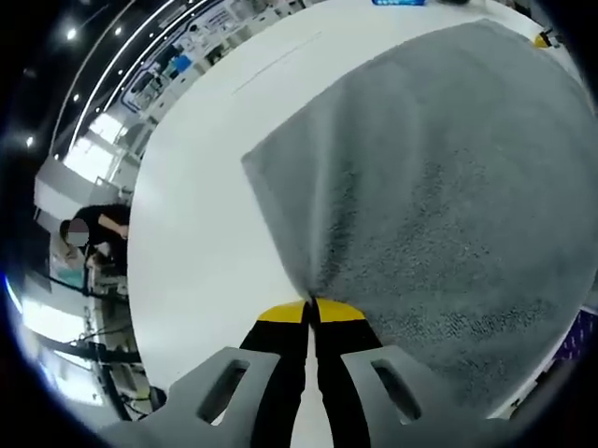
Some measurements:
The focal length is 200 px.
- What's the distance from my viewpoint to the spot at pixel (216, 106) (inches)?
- 13.7 in, roughly.
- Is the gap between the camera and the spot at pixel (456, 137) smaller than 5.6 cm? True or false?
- False
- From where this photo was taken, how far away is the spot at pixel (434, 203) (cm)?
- Somewhere near 11.3 cm.
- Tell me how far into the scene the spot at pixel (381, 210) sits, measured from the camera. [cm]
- Looks like 13.1 cm.
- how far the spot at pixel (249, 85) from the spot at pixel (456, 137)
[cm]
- Roughly 35.6 cm.
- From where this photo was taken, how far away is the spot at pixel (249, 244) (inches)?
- It's roughly 6.9 in from the lens.
